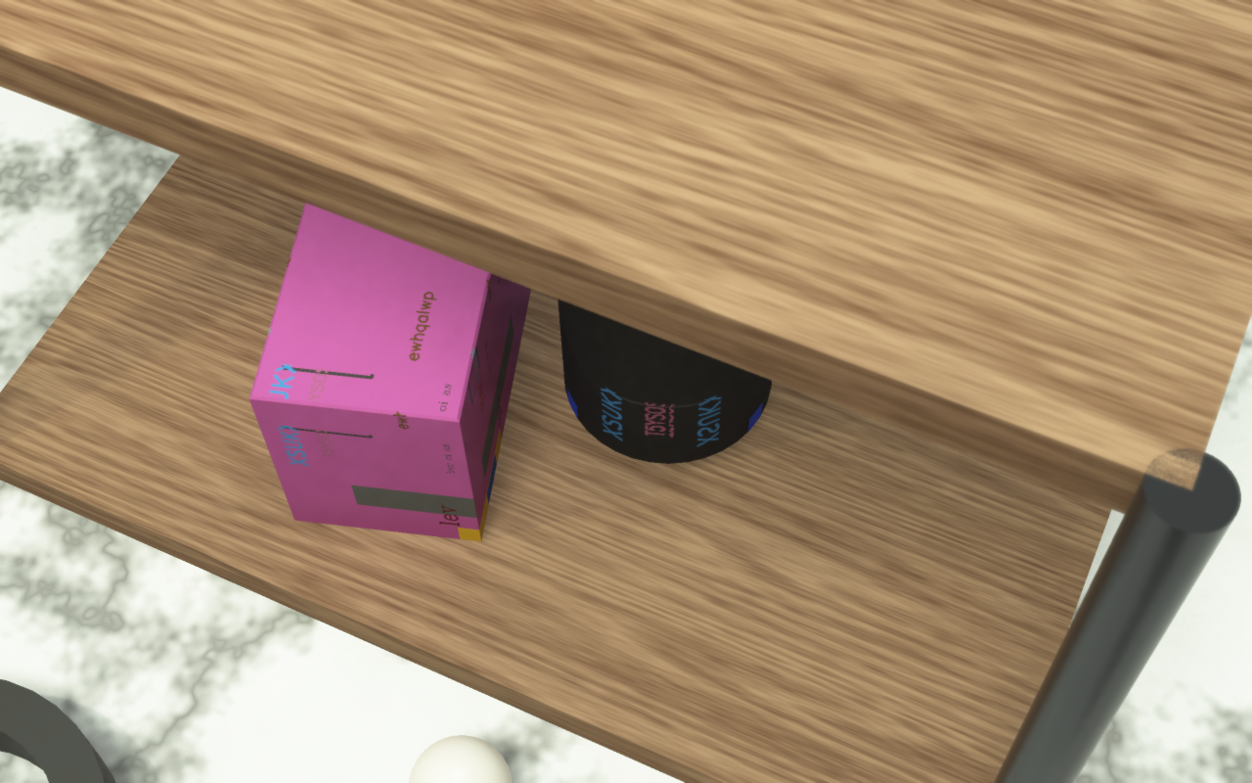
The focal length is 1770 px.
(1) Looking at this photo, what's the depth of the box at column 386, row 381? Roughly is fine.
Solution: approximately 0.50 metres
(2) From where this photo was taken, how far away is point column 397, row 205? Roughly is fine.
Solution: approximately 0.34 metres
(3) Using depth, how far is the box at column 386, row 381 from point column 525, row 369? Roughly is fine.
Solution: approximately 0.10 metres
